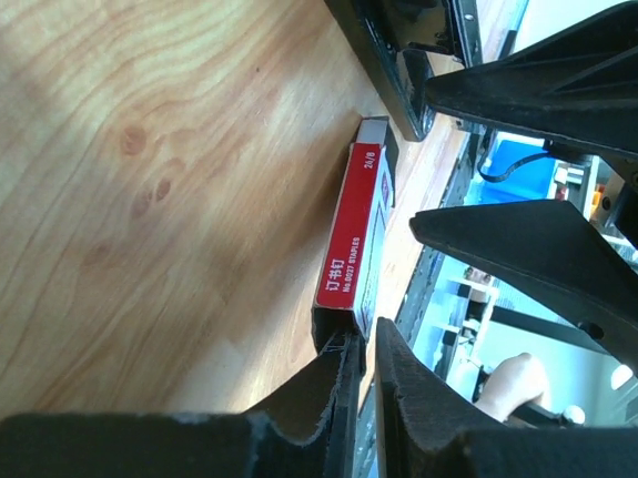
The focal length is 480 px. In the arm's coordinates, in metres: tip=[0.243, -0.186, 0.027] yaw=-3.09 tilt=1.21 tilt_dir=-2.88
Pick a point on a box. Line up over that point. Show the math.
Box: pixel (344, 299)
Going straight down, the gripper lands at: (290, 304)
Gap right in the image ~ -0.015 m, after correcting for the viewing angle (in raw pixels, the point is right of the landing spot)
Gap up in the image ~ 0.025 m
Image right, in the arm's axes = (cos(yaw), sin(yaw)) = (cos(-3.09), sin(-3.09)) = (-0.999, -0.052)
Image up, in the arm's axes = (-sin(yaw), cos(yaw)) = (0.052, -0.999)
Move = gap right * image right + gap up * image up = -0.015 * (-0.999, -0.052) + 0.025 * (0.052, -0.999) = (0.016, -0.024) m
Target = tip + move = (0.243, -0.186) + (0.016, -0.024) = (0.259, -0.210) m
Length of the move = sqrt(0.016**2 + (-0.024)**2) = 0.029 m
Lined up to begin with (within 0.02 m)? 0.029 >= 0.02, so no
